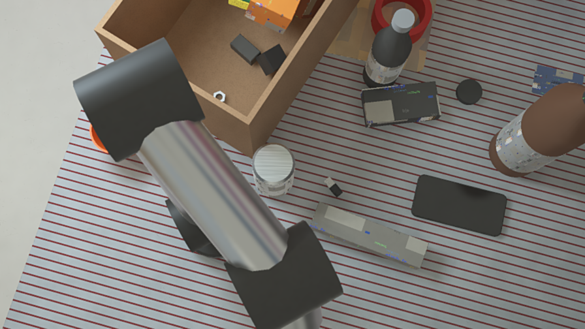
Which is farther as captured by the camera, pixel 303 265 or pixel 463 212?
pixel 463 212

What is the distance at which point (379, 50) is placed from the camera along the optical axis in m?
1.016

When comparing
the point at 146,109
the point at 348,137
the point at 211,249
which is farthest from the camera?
the point at 348,137

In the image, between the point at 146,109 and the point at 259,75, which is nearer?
the point at 146,109

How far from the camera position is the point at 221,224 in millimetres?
626

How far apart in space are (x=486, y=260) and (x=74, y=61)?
4.122 feet

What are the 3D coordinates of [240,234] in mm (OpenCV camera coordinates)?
(-49, 66, 628)

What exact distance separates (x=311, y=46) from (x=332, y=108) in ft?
0.537

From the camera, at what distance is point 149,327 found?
3.489 feet

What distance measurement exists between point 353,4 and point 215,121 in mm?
336

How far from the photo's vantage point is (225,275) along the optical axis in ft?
3.556

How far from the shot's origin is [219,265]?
108.7cm

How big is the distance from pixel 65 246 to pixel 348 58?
576 mm

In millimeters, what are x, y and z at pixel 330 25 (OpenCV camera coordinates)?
(61, -223, 1060)

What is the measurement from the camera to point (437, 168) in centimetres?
113.1

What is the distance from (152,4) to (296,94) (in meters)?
0.279

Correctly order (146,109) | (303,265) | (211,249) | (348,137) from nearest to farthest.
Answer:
(146,109) < (303,265) < (211,249) < (348,137)

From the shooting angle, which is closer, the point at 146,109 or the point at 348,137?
the point at 146,109

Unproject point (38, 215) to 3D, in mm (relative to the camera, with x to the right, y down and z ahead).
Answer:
(-665, 132, 1735)

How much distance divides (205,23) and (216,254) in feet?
1.349

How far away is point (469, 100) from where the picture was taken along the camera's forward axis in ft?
3.758

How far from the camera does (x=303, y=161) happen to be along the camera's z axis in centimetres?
112.8

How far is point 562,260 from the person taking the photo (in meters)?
1.102
